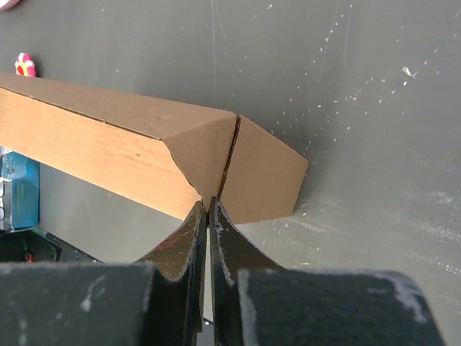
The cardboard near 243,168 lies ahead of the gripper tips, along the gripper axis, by 4.0 centimetres.
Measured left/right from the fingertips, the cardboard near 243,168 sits 2.1 centimetres to the right.
